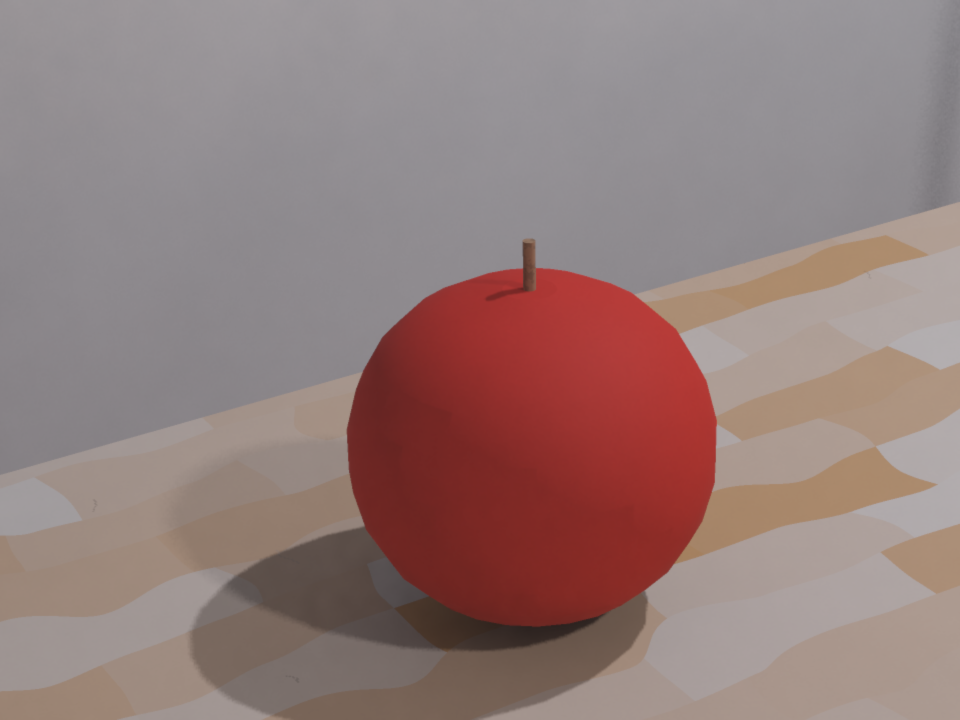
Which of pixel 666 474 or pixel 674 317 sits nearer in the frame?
pixel 666 474

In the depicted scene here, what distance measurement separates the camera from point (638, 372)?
415mm

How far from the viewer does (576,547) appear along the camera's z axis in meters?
0.41

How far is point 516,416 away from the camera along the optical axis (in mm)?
406

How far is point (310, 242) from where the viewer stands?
72.8 centimetres

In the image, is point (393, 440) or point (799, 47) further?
point (799, 47)

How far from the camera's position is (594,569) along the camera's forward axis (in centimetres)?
41.5

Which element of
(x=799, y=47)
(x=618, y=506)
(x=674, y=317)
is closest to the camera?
(x=618, y=506)

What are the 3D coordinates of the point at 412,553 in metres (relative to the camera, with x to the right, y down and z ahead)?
(-0.013, 0.037, 0.422)

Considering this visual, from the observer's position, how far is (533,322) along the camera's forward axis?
16.40 inches

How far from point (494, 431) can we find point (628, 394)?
0.088 ft

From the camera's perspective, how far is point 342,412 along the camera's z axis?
1.755 feet

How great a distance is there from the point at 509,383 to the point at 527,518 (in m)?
0.03

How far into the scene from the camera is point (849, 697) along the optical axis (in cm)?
41.9

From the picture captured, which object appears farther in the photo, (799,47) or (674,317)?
(799,47)

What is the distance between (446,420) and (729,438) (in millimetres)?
127

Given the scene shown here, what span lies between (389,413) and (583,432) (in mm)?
39

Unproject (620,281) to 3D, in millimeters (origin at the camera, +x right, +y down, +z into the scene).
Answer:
(52, -29, 807)

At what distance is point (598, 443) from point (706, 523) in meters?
0.08

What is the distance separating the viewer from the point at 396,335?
0.43 m

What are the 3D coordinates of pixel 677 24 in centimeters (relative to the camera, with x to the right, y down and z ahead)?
(7.1, -12.0, 77.9)

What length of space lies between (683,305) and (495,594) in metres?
0.19

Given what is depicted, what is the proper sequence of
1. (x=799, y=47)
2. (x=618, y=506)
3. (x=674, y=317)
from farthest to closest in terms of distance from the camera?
(x=799, y=47) → (x=674, y=317) → (x=618, y=506)
